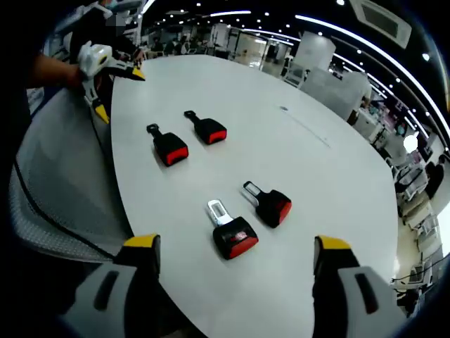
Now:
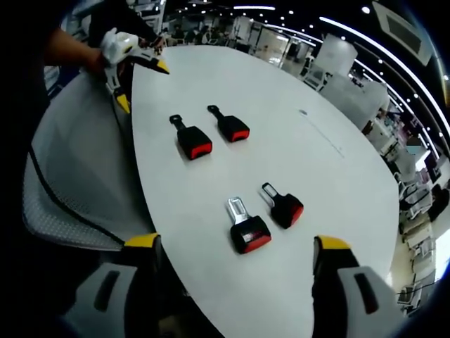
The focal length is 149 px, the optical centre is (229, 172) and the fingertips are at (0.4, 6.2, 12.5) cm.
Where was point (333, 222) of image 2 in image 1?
[326, 217]
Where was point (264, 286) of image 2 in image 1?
[254, 290]
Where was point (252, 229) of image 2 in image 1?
[236, 231]
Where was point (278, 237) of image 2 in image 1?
[266, 238]
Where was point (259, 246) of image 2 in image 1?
[245, 249]
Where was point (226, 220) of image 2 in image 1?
[208, 224]
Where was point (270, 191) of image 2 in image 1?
[252, 189]
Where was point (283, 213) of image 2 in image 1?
[269, 211]
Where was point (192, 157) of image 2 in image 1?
[168, 163]
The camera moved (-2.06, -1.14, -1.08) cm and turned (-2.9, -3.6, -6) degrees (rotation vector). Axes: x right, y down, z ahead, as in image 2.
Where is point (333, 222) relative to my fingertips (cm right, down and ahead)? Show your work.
Match in image 1: (326, 217)
Lens distortion: too large to triangulate
Estimated depth ≈ 25.5 cm
Right of the camera ≈ 22.9 cm
Down from the camera ≈ 11.0 cm
From the fingertips = (right, down, depth) - fingertips = (22.9, 11.0, 25.5) - (0.4, 6.2, 12.5) = (22.5, 4.8, 13.0) cm
Between the fingers? no
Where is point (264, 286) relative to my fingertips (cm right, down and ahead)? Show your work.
Match in image 1: (254, 290)
Lens distortion: too large to triangulate
Estimated depth ≈ 17.1 cm
Right of the camera ≈ 5.3 cm
Down from the camera ≈ 17.0 cm
From the fingertips = (right, down, depth) - fingertips = (5.3, 17.0, 17.1) - (0.4, 6.2, 12.5) = (4.9, 10.8, 4.6) cm
Between the fingers? no
